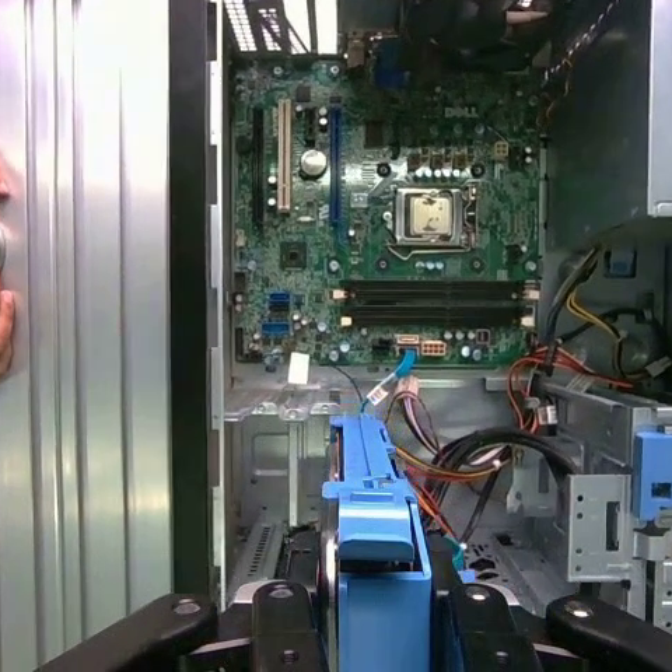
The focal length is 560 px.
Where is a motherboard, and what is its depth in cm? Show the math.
Location: (387, 196)
Opposite edges: (384, 364), (388, 82)
Span in pixels = sqrt((388 - 384)**2 + (364 - 82)**2) = 282 px
Real span ~ 22.6 cm
Depth = focal length * real span / span in pixels = 560 * 22.6 / 282 = 44.9 cm
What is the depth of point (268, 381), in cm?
45.4
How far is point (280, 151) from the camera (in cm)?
42.9
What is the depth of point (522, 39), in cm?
35.1
